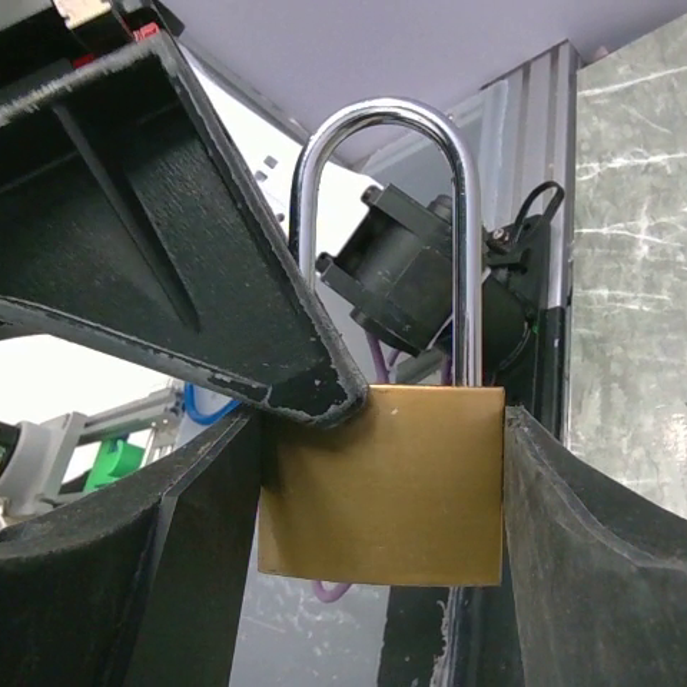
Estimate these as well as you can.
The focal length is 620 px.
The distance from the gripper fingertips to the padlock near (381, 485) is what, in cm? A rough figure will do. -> approx 2 centimeters
